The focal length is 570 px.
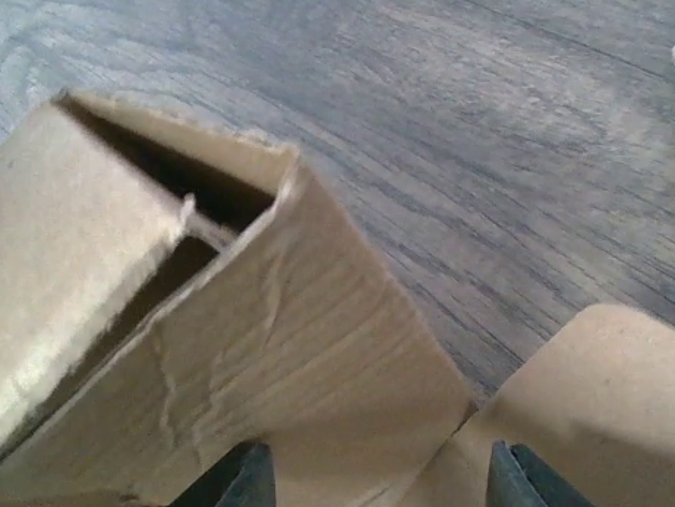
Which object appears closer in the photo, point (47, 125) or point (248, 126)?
point (47, 125)

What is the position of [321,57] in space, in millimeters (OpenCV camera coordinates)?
(-6, -73, 217)

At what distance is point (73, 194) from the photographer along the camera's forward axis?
0.073 meters

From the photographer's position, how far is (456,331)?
14.0cm

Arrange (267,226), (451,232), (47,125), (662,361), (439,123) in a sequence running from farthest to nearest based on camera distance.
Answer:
(439,123) → (451,232) → (662,361) → (47,125) → (267,226)

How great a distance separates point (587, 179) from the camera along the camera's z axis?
0.466ft

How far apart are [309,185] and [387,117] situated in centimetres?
13.0

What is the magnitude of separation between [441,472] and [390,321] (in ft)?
0.178

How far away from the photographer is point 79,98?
3.45 inches

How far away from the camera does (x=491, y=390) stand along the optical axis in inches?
5.06

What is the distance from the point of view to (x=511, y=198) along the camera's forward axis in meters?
0.150

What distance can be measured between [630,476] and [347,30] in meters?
0.178

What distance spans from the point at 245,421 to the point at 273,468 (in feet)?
0.063

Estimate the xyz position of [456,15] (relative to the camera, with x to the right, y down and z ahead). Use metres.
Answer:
(0.041, -0.081, 0.194)

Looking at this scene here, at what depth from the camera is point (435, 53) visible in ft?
0.624

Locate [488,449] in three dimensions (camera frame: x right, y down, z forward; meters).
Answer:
(0.033, 0.042, 0.120)

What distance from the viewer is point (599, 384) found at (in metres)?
0.116

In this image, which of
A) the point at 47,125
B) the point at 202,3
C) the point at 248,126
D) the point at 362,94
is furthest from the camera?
the point at 202,3

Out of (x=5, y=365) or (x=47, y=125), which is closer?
(x=5, y=365)

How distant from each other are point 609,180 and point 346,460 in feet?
0.308

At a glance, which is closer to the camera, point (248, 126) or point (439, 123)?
point (439, 123)

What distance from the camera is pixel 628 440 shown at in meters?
0.108
